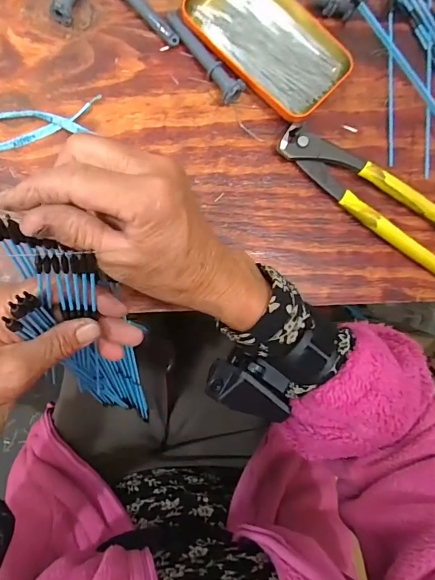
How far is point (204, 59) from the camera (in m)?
0.353
